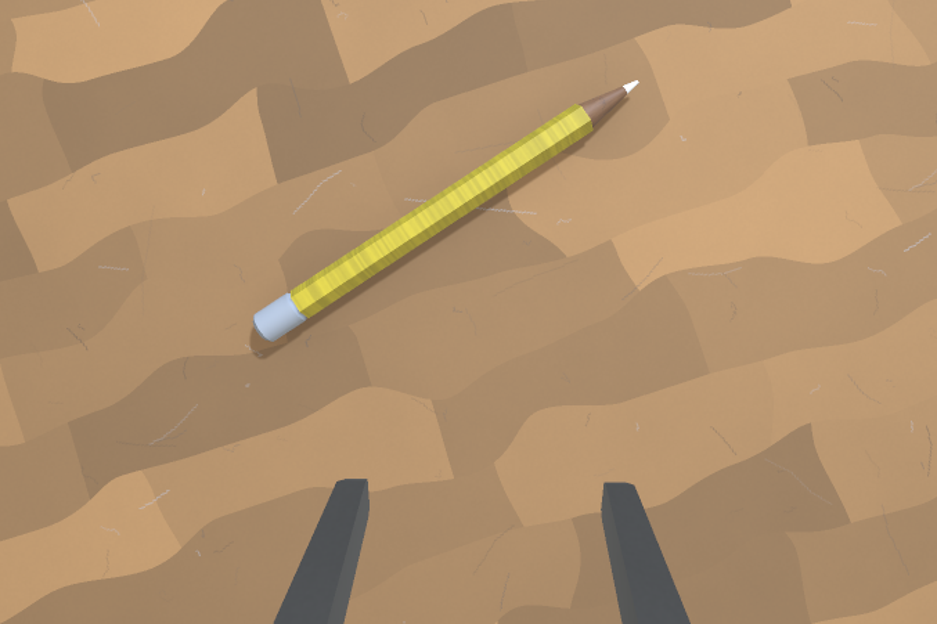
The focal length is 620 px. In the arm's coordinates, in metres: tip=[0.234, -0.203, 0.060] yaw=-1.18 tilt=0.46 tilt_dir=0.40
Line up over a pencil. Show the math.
Pencil: pixel (433, 215)
Where the gripper would land: (488, 420)
Gap right in the image ≈ -0.015 m
Gap up in the image ≈ 0.051 m
Image right, in the arm's axes = (cos(yaw), sin(yaw)) = (cos(-1.18), sin(-1.18)) = (0.381, -0.925)
Image up, in the arm's axes = (-sin(yaw), cos(yaw)) = (0.925, 0.381)
Move = gap right × image right + gap up × image up = -0.015 × (0.381, -0.925) + 0.051 × (0.925, 0.381) = (0.041, 0.033) m
Goal = tip + move = (0.234, -0.203) + (0.041, 0.033) = (0.275, -0.170) m
Length of the move = √(0.041² + 0.033²) = 0.053 m
Already lined up (within 0.02 m)? 0.053 ≥ 0.02, so no
